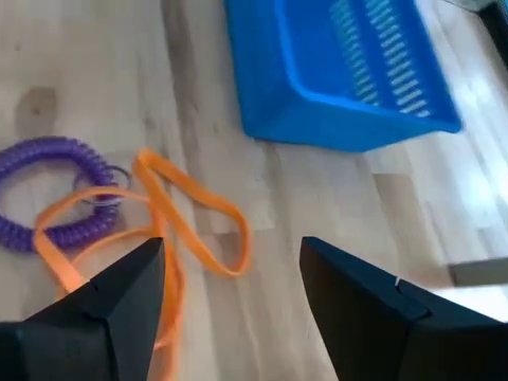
what sideways move puts the gripper in line with the purple coil at (42, 206)? Give it in meters.

0.076 metres left

How far must the jaws travel forward to reach the level of the purple coil at (42, 206)? Give it in meters.

about 0.028 metres

